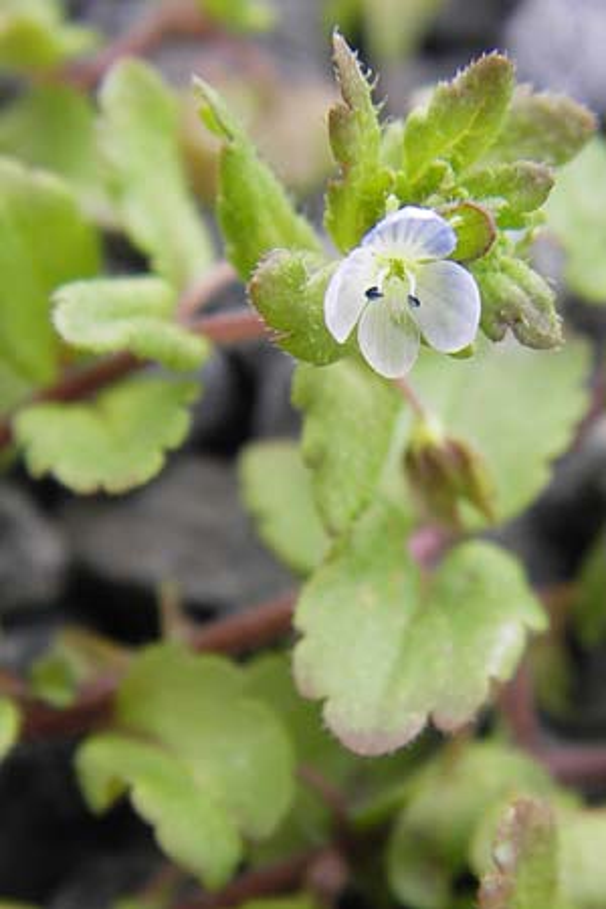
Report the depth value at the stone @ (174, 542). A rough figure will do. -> Maybe 0.11 m.
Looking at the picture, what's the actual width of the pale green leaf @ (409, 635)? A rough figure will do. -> Around 0.01 m across.
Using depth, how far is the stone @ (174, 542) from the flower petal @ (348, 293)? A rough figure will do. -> My estimate is 0.04 m.
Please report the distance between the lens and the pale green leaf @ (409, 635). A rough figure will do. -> Its depth is about 0.09 m.
